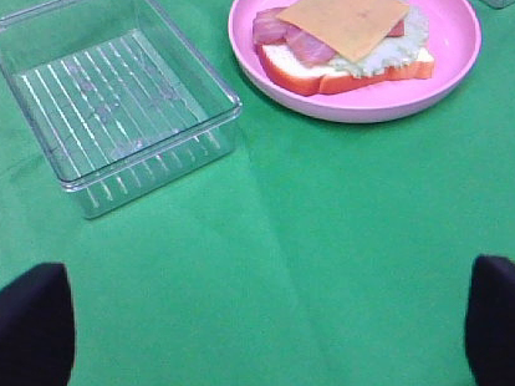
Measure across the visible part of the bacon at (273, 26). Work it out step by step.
Physical size ≈ 3.0 cm
Endpoints: (253, 26), (287, 26)
Apparent size = 287 − 253 = 34 px
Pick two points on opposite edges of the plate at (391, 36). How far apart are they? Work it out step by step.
Physical size ≈ 20.8 cm
Endpoints: (229, 36), (480, 36)
Apparent size = 480 − 229 = 251 px
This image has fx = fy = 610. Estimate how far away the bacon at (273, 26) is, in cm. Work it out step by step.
Depth = focal length × physical size / apparent size = 610 × 3.0 / 34 = 53.8 cm
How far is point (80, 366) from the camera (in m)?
0.36
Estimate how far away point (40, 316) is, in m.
0.10
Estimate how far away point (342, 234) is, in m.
0.42
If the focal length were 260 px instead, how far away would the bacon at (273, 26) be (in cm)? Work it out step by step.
Depth = focal length × physical size / apparent size = 260 × 3.0 / 34 = 22.9 cm
